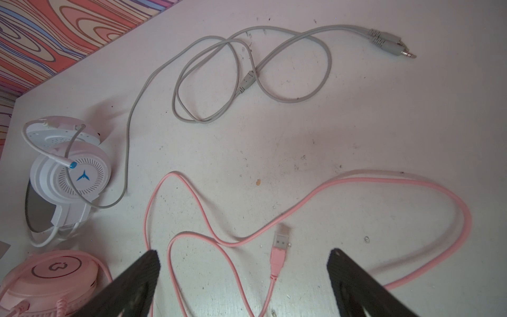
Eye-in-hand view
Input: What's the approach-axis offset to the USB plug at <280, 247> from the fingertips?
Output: 7.3cm
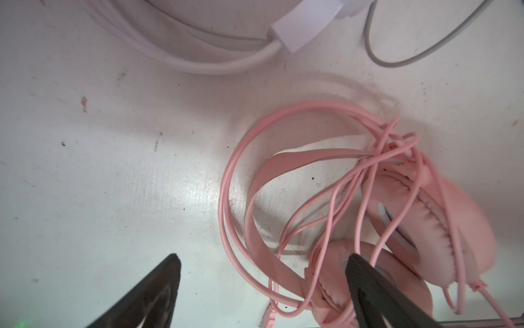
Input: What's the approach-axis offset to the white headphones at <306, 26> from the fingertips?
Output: 6.6cm
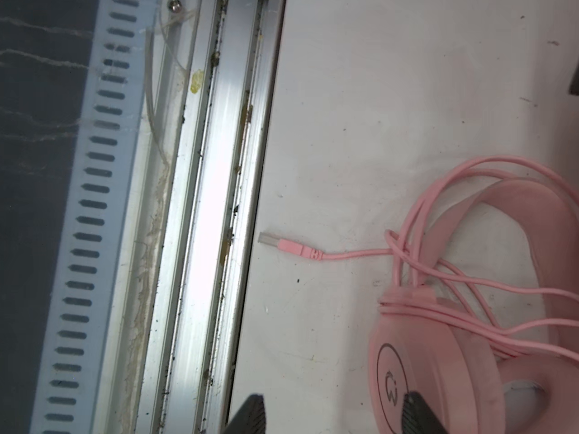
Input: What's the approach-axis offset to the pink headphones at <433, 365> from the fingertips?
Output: 4.9cm
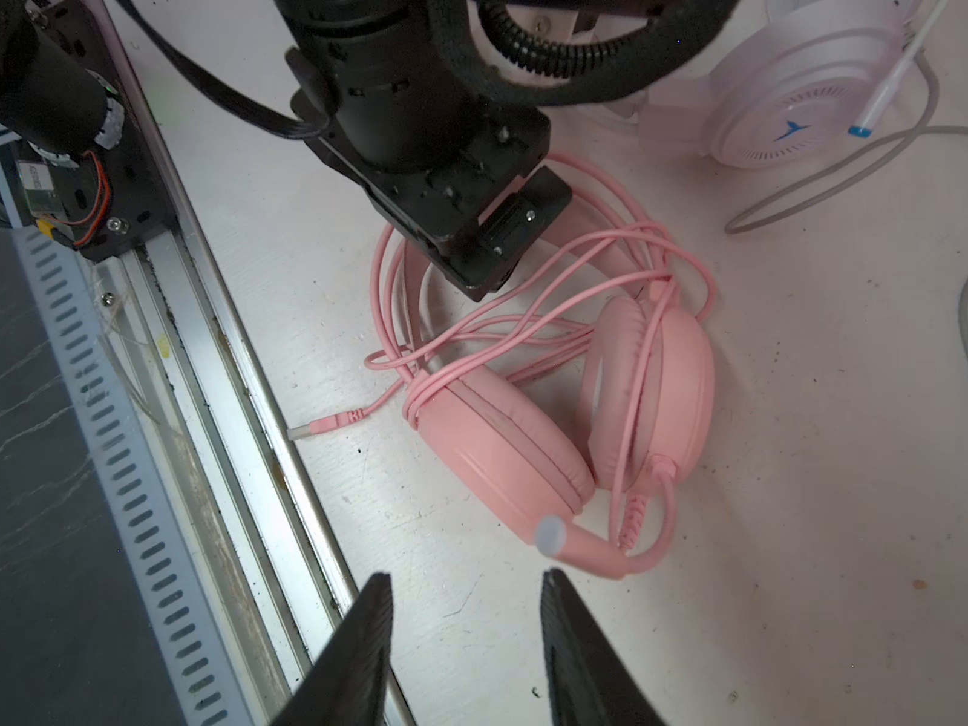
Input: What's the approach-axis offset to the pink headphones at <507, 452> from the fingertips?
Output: 8.4cm
